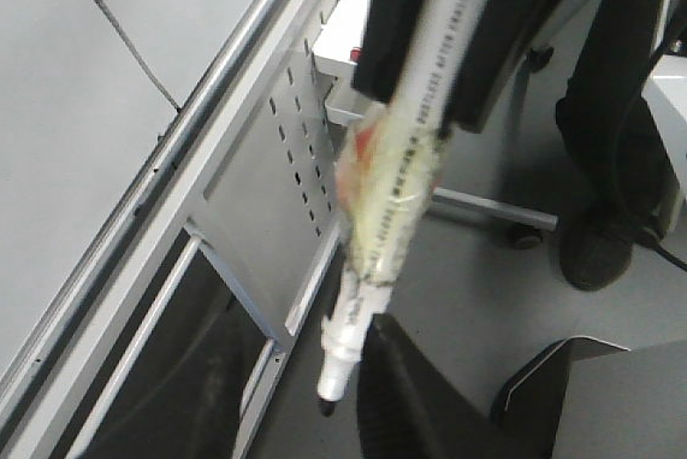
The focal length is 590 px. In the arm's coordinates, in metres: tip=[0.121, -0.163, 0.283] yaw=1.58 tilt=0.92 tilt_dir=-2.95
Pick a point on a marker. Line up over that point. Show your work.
Marker: pixel (398, 163)
Spot straight below the gripper: (339, 407)
Offset right in the picture: about 0.023 m
Offset up in the picture: about 0.015 m
Picture right, in the arm's axes = (cos(yaw), sin(yaw)) = (cos(1.58), sin(1.58)) = (-0.009, 1.000)
Picture up, in the arm's axes = (-sin(yaw), cos(yaw)) = (-1.000, -0.009)
Move = offset right * picture right + offset up * picture up = 0.023 * (-0.009, 1.000) + 0.015 * (-1.000, -0.009) = (-0.015, 0.023) m
Goal = tip + move = (0.121, -0.163) + (-0.015, 0.023) = (0.106, -0.140) m
Length of the move = sqrt((-0.015)^2 + 0.023^2) = 0.027 m
Already lined up (within 0.02 m)? 0.027 >= 0.02, so no
